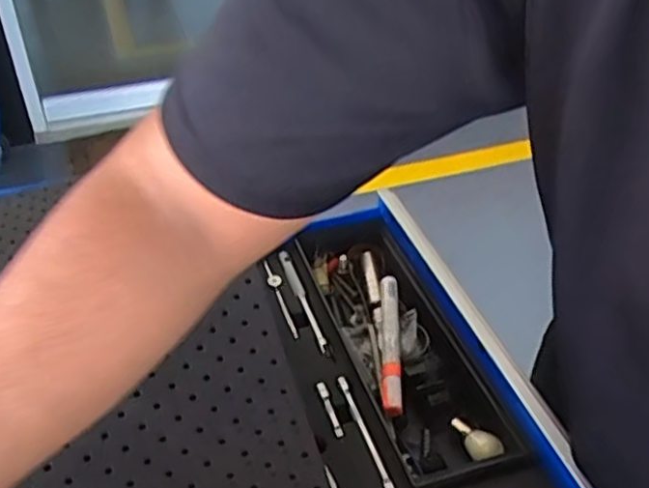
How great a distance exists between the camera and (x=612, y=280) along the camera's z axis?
0.284 metres

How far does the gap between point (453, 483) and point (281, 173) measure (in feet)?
0.959

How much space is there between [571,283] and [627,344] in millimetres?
35

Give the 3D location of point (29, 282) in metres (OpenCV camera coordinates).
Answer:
(-0.136, 0.018, 0.302)

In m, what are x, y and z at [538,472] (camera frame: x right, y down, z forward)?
(0.146, 0.157, 0.486)

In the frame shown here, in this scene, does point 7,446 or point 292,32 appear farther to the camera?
point 7,446

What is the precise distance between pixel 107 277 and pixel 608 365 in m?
0.239

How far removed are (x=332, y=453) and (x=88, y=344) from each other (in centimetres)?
24.8

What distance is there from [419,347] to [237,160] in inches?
13.46

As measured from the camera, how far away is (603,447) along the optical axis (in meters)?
0.381

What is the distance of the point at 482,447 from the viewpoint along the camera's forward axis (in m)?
0.517

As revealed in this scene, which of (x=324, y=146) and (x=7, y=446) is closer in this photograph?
(x=324, y=146)

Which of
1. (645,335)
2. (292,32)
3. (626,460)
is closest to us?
(292,32)

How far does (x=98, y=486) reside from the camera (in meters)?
0.377

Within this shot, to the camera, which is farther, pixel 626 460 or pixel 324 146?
pixel 626 460

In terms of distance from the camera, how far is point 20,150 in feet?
7.721

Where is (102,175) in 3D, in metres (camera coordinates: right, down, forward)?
(-0.106, -0.033, 0.315)

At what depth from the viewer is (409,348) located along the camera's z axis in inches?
22.87

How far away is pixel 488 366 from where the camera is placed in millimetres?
555

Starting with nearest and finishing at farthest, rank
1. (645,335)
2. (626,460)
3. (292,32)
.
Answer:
(292,32) < (645,335) < (626,460)

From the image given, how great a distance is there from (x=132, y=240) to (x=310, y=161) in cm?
9.2

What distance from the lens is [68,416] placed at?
31.5 cm

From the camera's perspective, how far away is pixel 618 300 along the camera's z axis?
0.291 metres
